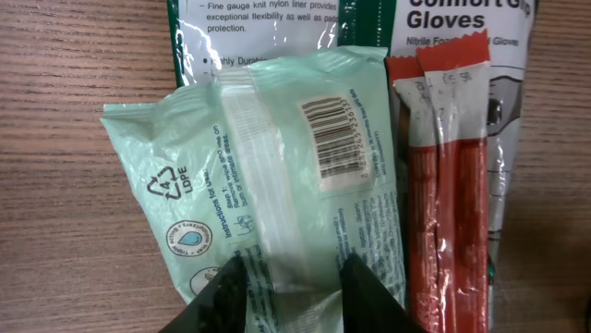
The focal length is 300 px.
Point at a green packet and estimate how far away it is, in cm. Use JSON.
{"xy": [257, 158], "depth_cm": 8.2}
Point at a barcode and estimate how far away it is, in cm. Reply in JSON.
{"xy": [329, 112], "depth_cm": 8.6}
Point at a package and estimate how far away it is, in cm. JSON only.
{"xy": [236, 32], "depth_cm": 9.5}
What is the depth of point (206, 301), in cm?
6.5
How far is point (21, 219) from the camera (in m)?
0.11
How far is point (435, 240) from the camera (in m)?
0.11
